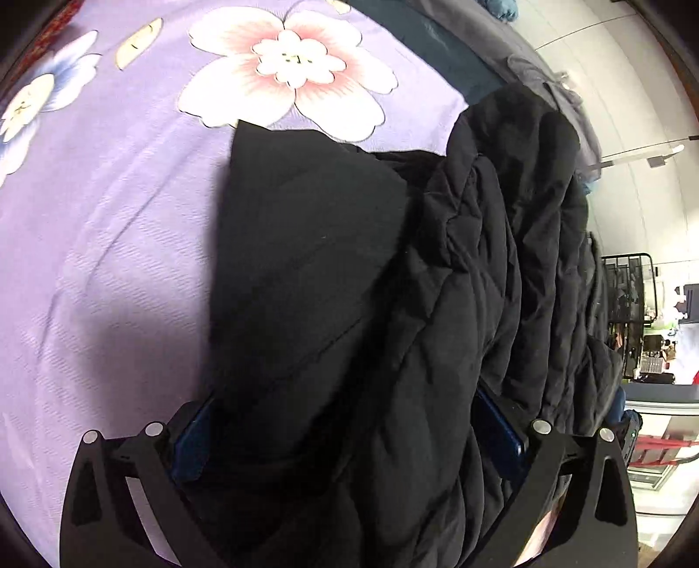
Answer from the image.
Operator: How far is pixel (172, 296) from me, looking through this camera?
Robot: around 3.9 in
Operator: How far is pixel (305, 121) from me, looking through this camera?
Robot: around 5.3 in
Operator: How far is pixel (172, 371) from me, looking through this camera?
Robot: around 3.8 in
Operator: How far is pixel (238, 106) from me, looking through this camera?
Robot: around 4.5 in
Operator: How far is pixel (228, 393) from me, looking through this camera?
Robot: around 3.6 in
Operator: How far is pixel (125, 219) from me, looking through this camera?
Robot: around 3.4 in
